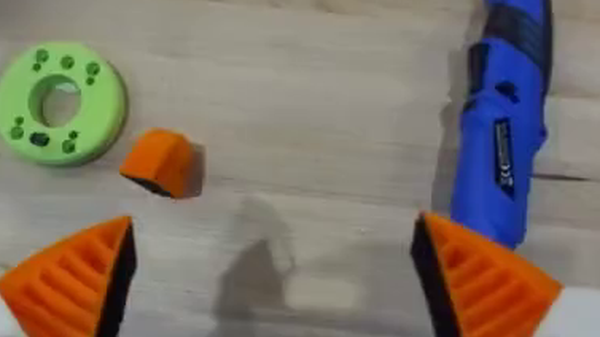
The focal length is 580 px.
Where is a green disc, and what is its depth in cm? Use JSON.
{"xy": [53, 65], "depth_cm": 40.8}
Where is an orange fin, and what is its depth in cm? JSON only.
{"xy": [161, 156], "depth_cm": 34.1}
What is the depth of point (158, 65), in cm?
42.7
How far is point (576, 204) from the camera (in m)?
0.399
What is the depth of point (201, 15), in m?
0.430
